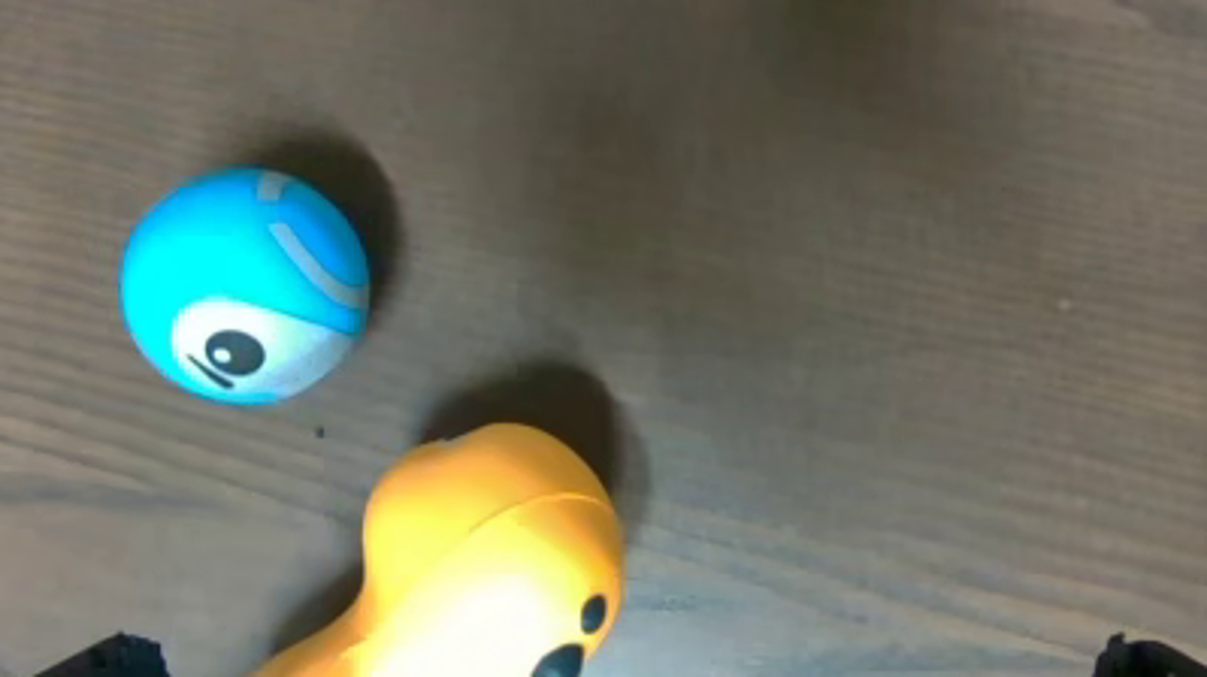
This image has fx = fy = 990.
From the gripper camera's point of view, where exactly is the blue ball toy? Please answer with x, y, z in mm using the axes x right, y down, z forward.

(-86, -15, 223)

